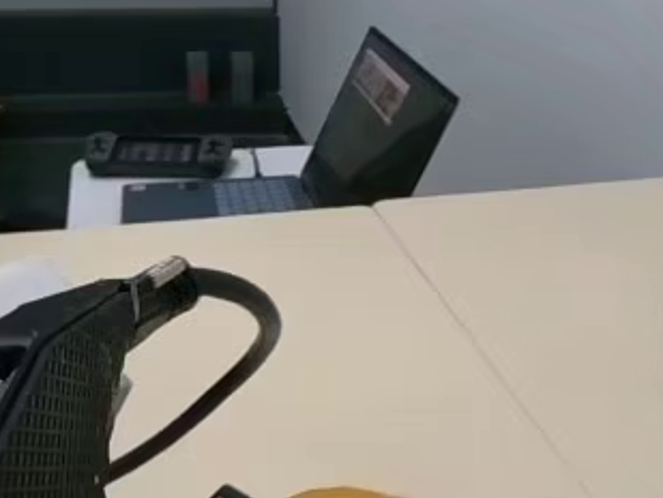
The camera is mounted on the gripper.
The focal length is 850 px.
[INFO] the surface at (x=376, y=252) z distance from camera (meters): 0.657
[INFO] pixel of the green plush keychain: no green plush keychain visible
